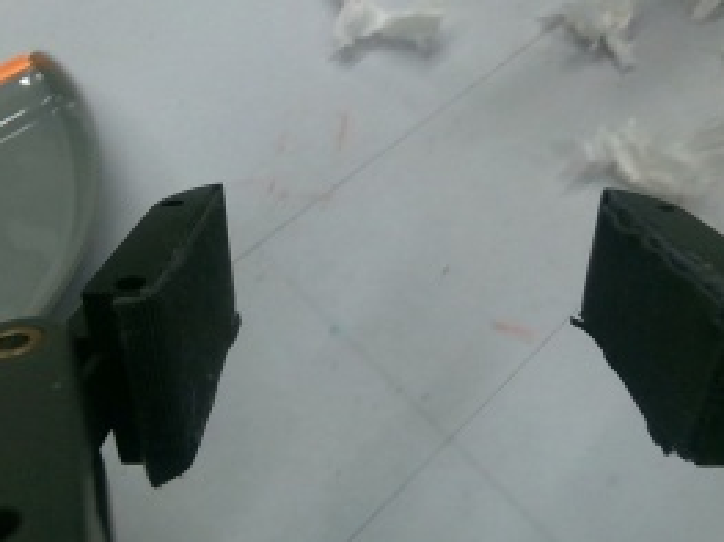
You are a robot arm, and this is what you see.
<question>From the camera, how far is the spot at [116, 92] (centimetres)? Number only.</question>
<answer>25.0</answer>
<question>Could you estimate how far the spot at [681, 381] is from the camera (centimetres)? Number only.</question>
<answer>8.5</answer>
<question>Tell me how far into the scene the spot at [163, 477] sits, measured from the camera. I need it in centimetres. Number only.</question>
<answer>8.5</answer>
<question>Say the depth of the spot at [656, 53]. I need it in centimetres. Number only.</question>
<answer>25.6</answer>
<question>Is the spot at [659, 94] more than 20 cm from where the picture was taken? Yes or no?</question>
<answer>Yes</answer>
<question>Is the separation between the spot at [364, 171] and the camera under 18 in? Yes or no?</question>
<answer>Yes</answer>
